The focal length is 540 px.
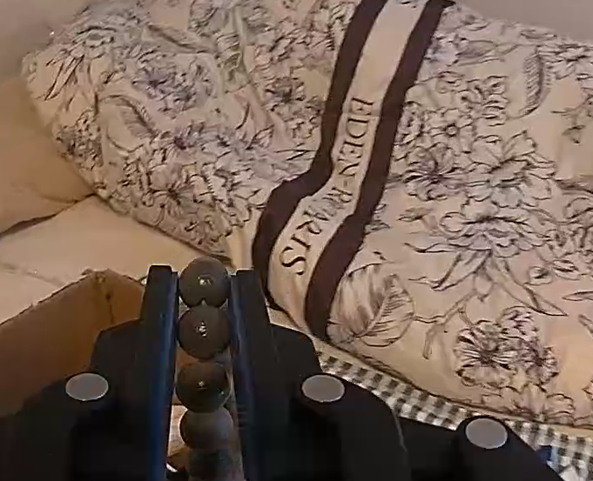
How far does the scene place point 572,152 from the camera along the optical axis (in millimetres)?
675

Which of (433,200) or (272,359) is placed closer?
(272,359)

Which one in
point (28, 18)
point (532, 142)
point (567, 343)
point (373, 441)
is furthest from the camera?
point (28, 18)

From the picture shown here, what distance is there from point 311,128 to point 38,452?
30.54 inches

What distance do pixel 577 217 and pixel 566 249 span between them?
2.32 inches

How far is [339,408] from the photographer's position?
7.9 cm

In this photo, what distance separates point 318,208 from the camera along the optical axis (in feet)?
2.124

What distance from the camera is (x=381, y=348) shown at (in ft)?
1.808

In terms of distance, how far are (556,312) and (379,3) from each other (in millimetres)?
542

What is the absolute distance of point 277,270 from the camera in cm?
60.8

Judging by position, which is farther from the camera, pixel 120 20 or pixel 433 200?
pixel 120 20

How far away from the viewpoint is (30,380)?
42.1 centimetres

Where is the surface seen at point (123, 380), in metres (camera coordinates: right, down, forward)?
(-0.026, 0.023, 0.080)

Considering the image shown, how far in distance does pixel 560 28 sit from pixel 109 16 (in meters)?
0.938

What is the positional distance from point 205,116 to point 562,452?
0.653 meters

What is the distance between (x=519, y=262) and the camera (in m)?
0.598

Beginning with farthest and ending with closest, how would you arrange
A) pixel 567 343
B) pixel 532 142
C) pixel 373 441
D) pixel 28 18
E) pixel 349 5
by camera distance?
pixel 28 18 → pixel 349 5 → pixel 532 142 → pixel 567 343 → pixel 373 441

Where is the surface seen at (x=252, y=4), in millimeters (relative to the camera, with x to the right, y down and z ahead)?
(-68, -405, 864)

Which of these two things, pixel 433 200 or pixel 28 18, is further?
pixel 28 18

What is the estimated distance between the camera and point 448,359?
0.519m

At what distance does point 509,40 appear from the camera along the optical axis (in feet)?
2.465

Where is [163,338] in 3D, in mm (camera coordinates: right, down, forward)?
(-22, 17, 90)

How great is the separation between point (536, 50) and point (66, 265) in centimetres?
77.0
